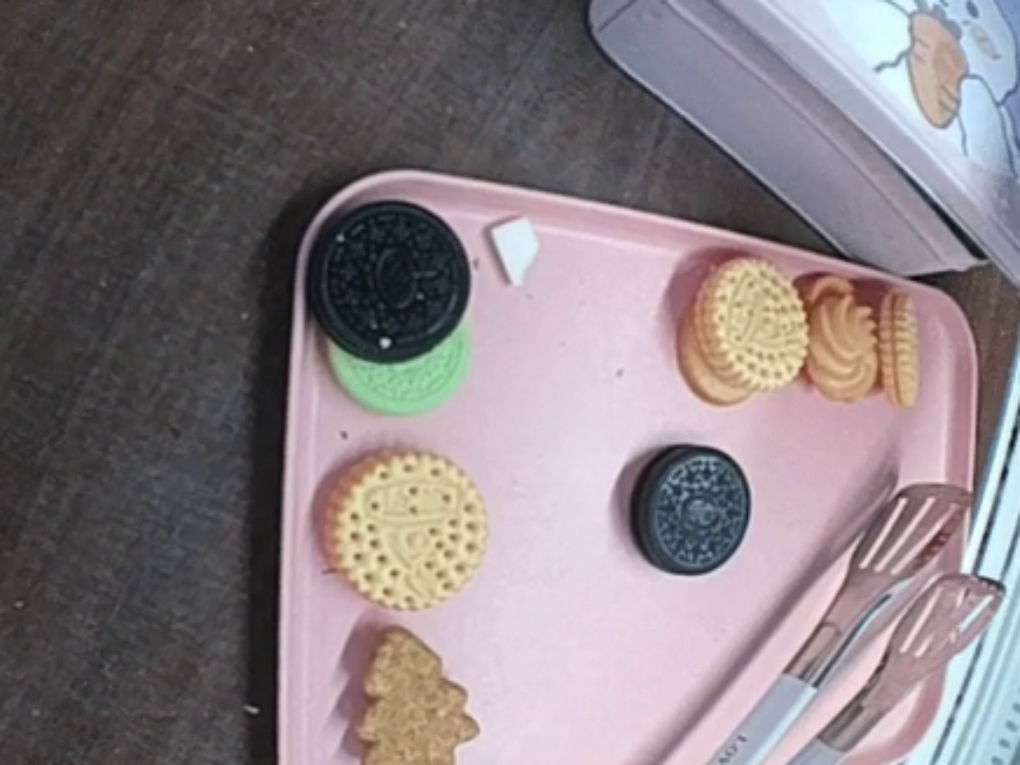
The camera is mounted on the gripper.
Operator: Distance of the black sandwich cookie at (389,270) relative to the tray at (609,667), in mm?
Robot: That's roughly 155 mm.
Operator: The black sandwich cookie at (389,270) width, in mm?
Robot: roughly 45 mm
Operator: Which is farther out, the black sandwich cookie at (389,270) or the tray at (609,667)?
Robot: The tray is the more distant one.
